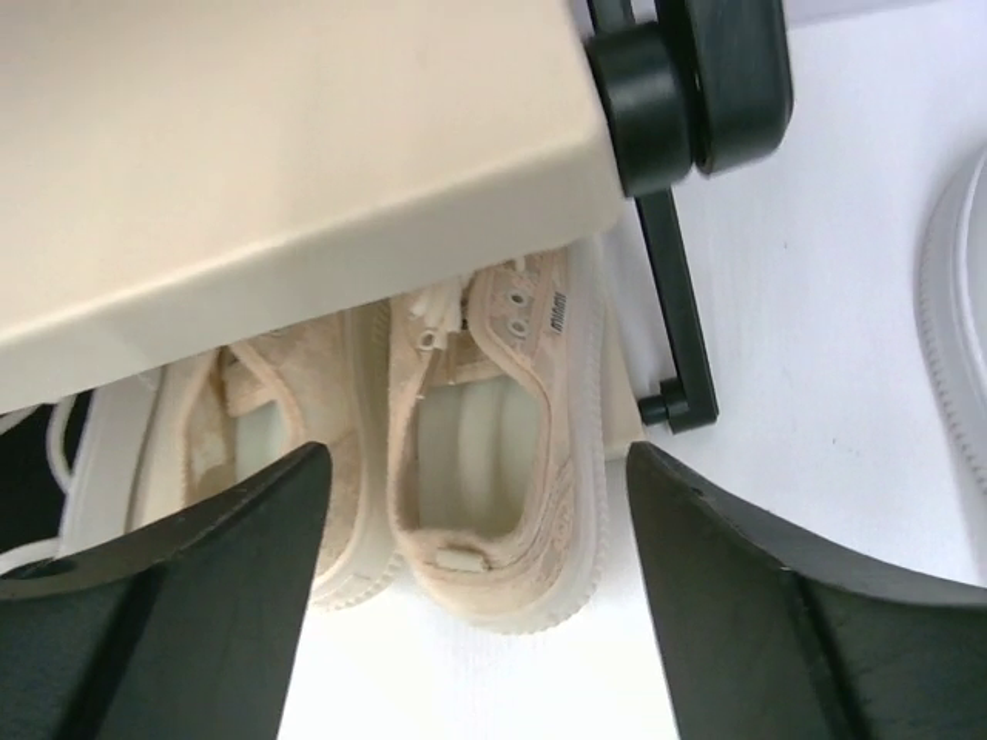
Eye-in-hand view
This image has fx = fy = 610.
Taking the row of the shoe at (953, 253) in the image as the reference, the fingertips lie below it.
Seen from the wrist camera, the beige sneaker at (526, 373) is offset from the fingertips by 1.7 cm right.
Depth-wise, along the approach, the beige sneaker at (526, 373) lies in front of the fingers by 7.1 cm.
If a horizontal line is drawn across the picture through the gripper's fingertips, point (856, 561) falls below it.
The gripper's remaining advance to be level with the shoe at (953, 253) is 12.5 cm.
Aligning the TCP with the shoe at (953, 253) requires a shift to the right.
